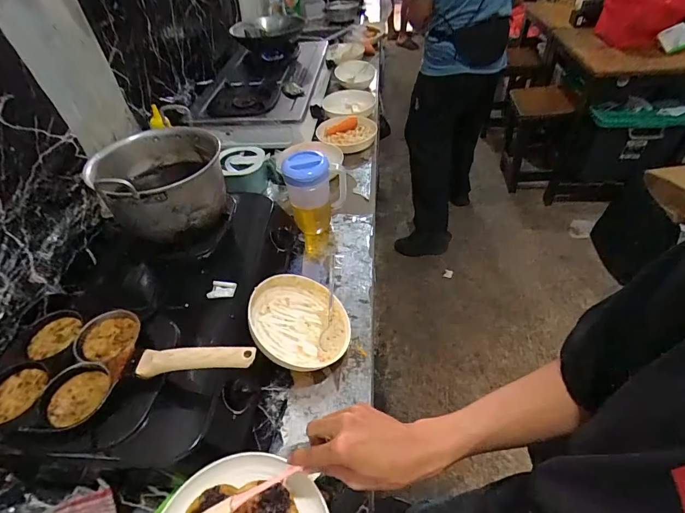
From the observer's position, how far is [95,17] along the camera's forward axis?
80.4 cm

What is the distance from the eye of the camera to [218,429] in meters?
0.605

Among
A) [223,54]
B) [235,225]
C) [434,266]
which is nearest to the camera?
[235,225]

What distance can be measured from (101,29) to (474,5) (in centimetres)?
112.8

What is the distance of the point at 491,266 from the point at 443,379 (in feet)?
1.958

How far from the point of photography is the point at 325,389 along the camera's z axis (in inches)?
26.09

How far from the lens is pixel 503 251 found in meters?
1.809

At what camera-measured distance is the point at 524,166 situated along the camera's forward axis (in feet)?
6.962

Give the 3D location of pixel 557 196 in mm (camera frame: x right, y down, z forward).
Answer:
(1085, -305, 1963)

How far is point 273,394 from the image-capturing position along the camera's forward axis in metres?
0.665

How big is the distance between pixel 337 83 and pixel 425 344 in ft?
3.501

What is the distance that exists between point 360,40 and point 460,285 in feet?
3.662

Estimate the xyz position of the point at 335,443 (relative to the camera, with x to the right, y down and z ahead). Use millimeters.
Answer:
(-7, 179, 371)

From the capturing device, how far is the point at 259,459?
47.1 cm

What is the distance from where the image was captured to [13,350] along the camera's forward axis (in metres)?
0.620

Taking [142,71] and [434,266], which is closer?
[142,71]

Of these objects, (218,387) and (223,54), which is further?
(223,54)

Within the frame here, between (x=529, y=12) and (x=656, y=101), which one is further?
(x=529, y=12)

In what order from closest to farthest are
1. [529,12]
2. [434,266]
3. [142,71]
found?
[142,71] → [434,266] → [529,12]

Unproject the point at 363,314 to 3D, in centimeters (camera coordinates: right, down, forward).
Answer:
(4.1, 11.4, 76.1)

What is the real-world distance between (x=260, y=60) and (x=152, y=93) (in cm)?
47.6

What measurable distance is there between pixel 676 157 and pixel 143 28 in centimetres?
215.2

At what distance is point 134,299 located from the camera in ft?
2.705
